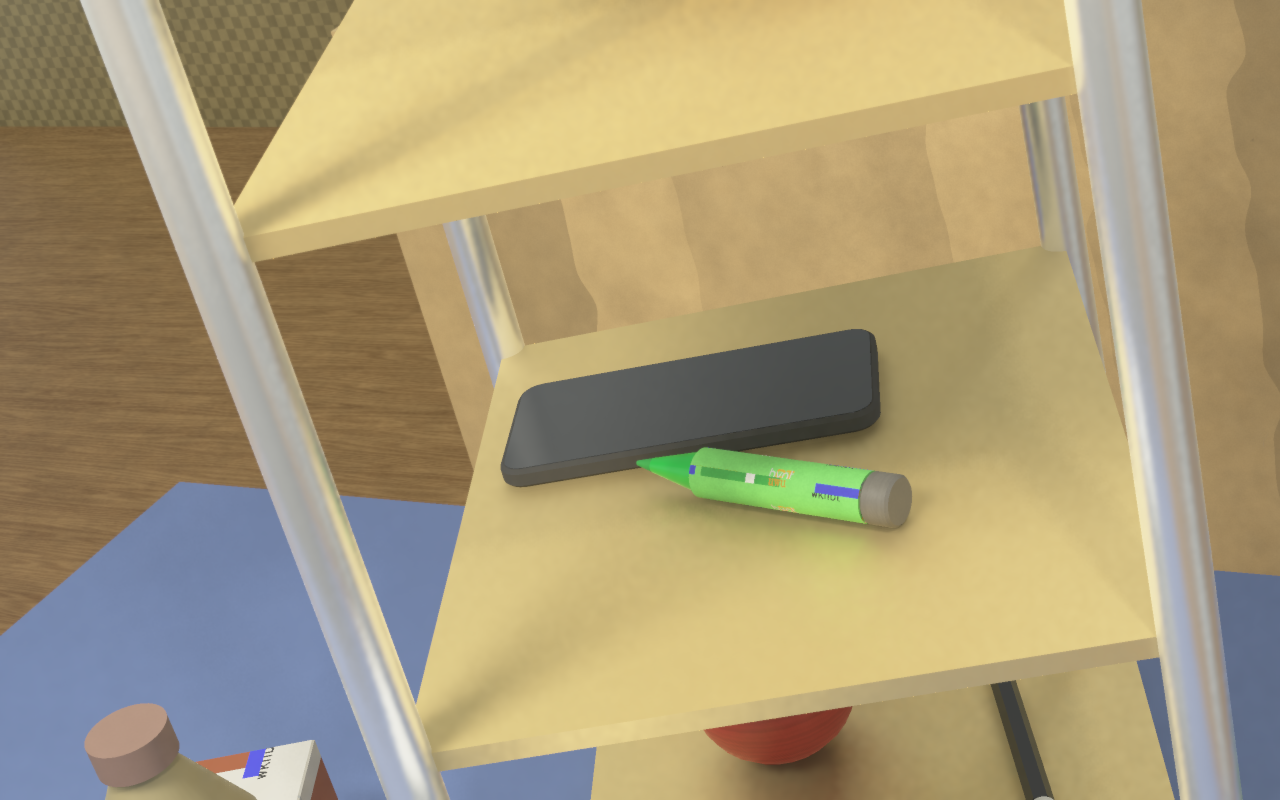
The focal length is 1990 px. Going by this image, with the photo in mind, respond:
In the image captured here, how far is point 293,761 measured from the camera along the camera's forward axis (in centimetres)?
84.8

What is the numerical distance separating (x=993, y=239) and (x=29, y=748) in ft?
2.069

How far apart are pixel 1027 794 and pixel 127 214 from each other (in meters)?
4.191

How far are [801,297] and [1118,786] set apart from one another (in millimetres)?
238

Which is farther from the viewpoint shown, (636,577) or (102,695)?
(102,695)

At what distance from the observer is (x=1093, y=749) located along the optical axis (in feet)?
2.703

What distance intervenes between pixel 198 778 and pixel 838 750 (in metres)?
0.288

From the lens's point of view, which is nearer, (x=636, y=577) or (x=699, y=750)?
(x=636, y=577)

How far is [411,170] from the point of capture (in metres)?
0.556

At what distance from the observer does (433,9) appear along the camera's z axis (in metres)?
0.696

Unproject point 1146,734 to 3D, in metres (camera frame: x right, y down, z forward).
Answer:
(0.210, 0.138, 0.824)

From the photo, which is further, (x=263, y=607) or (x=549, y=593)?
(x=263, y=607)

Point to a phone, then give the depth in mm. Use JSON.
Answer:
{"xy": [694, 407], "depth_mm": 763}

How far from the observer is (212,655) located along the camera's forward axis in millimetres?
1069

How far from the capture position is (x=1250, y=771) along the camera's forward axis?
801 millimetres

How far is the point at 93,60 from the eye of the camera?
5285 millimetres

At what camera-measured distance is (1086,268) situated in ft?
2.720

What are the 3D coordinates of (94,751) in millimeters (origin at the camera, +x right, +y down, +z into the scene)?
(-190, 122, 692)
